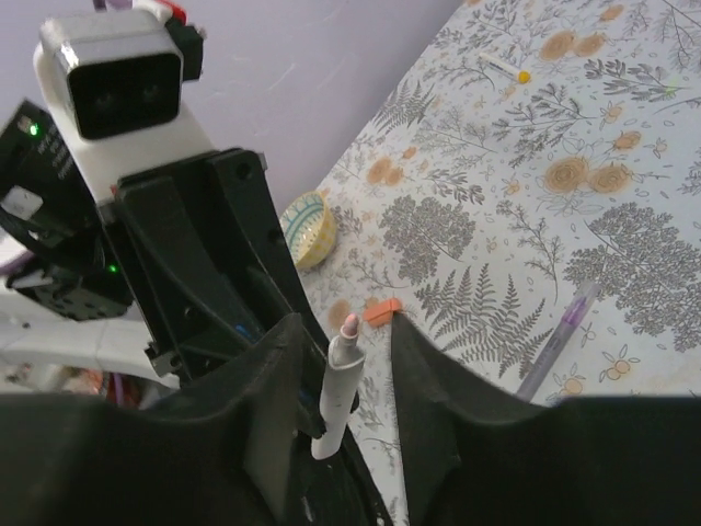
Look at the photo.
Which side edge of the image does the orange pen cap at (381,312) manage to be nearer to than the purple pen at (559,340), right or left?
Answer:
left
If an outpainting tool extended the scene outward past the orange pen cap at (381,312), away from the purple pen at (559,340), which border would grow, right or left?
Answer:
left
